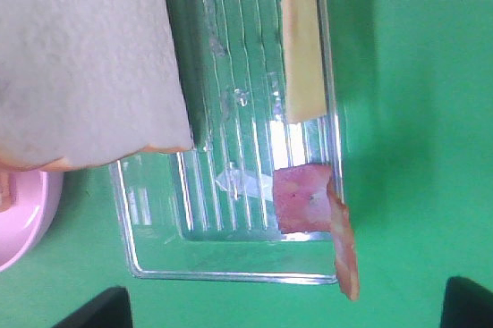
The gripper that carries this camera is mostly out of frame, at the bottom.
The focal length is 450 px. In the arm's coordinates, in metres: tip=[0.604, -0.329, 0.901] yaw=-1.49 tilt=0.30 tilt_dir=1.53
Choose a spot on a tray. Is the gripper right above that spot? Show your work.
Tray: pixel (196, 214)
Where the gripper would land: (334, 209)
Gap right in the picture ≈ -0.107 m
Gap up in the picture ≈ -0.042 m
Picture right, in the arm's axes = (cos(yaw), sin(yaw)) = (cos(-1.49), sin(-1.49)) = (0.081, -0.997)
Picture up, in the arm's axes = (-sin(yaw), cos(yaw)) = (0.997, 0.081)
Move = gap right × picture right + gap up × picture up = -0.107 × (0.081, -0.997) + (-0.042) × (0.997, 0.081) = (-0.051, 0.103) m
Goal = tip + move = (0.604, -0.329) + (-0.051, 0.103) = (0.553, -0.226) m
Distance to move = √((-0.051)² + 0.103²) = 0.115 m
Lined up (within 0.02 m)? 0.115 ≥ 0.02, so no
